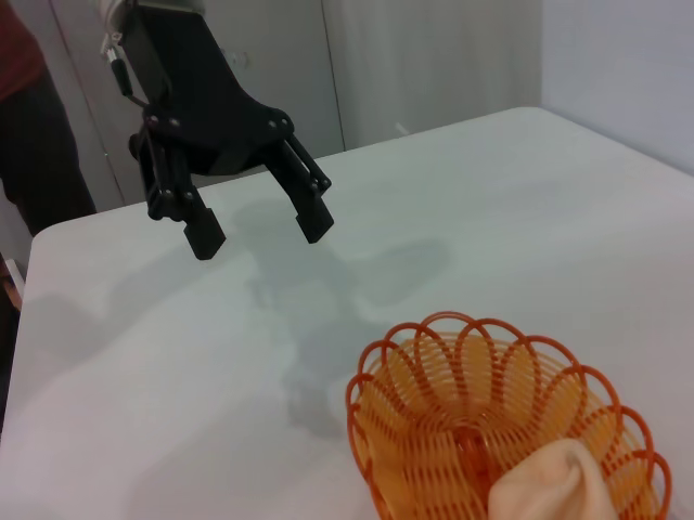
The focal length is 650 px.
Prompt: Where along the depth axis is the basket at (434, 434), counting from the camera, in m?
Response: Roughly 0.356 m.

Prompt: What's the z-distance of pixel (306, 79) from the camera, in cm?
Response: The depth is 201.3 cm.

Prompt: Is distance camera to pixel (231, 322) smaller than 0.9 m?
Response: yes

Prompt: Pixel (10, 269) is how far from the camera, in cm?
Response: It's about 192.6 cm away.

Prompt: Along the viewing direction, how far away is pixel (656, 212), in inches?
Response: Depth: 22.9 in.

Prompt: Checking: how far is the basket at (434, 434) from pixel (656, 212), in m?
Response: Best guess: 0.345 m.

